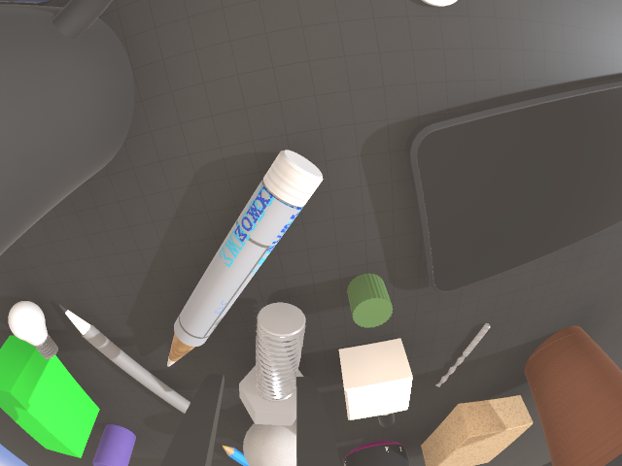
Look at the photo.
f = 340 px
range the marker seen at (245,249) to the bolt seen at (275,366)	5.4cm
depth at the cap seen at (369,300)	12.8cm
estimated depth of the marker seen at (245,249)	11.3cm
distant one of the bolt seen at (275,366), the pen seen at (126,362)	the pen
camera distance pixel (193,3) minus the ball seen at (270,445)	-7.9cm
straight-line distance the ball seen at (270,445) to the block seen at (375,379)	7.6cm
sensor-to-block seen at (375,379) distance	14.4cm
